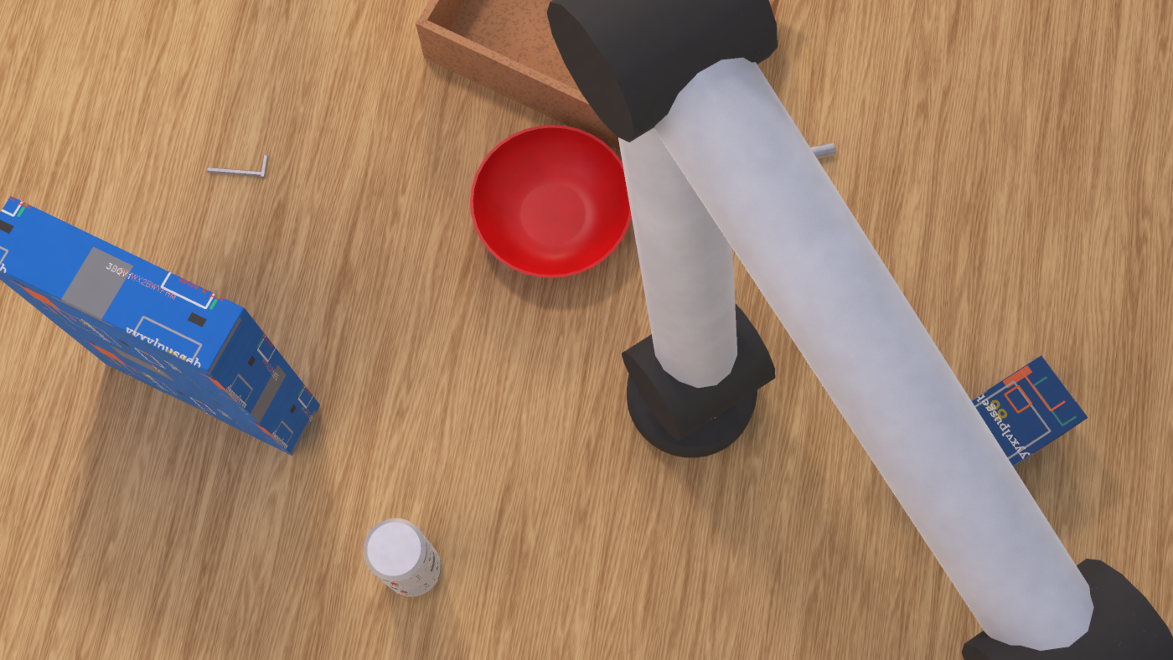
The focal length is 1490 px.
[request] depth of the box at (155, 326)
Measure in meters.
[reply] 1.11 m
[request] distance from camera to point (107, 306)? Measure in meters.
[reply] 1.12 m
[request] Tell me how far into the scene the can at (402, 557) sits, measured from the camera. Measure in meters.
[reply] 1.25 m
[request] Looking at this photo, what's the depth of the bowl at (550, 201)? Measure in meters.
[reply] 1.48 m
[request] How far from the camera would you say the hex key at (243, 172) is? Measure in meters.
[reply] 1.48 m
